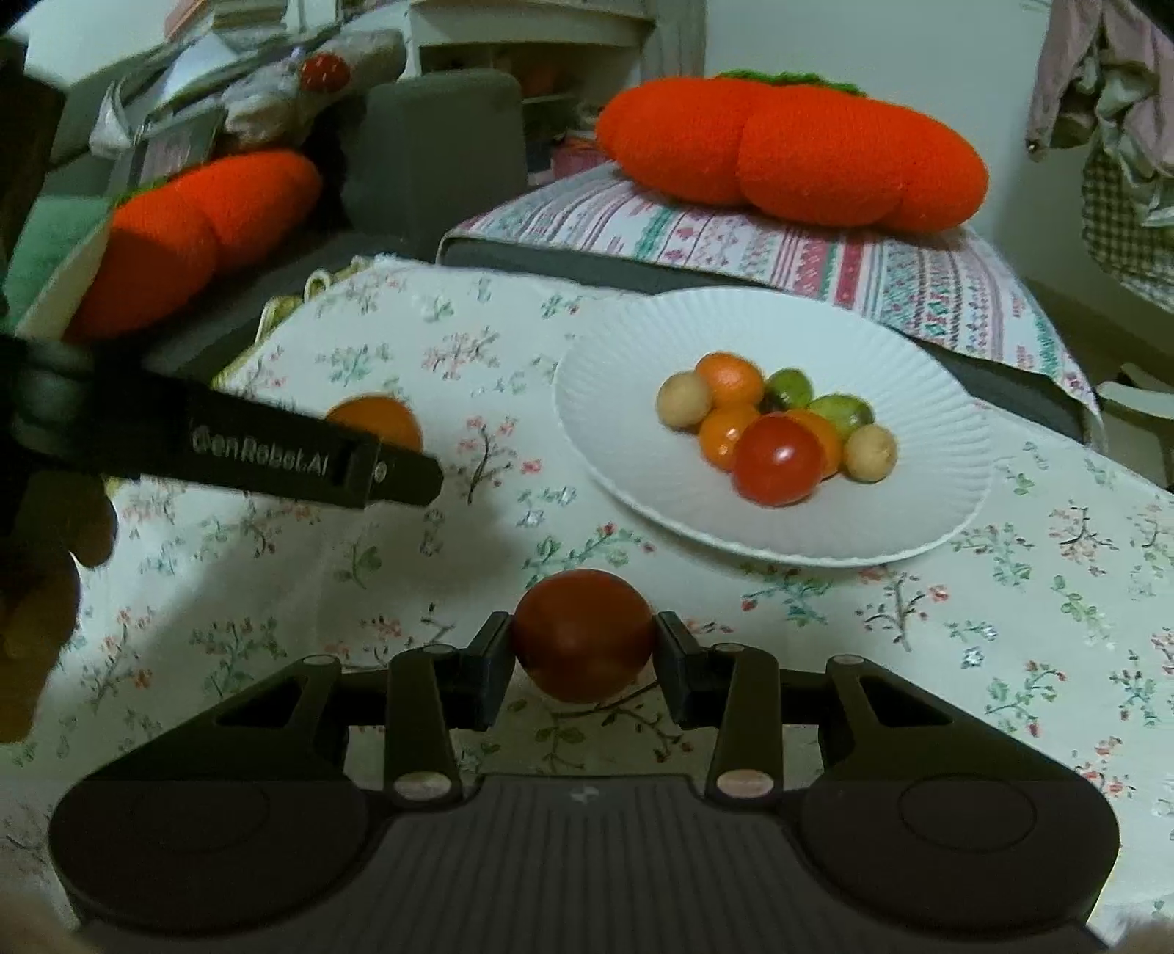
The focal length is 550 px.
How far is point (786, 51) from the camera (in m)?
1.203
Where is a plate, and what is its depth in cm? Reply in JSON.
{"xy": [610, 382], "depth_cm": 26.6}
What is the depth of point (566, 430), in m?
0.219
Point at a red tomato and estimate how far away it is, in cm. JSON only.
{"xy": [582, 635], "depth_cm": 12.5}
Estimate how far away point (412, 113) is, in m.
0.415
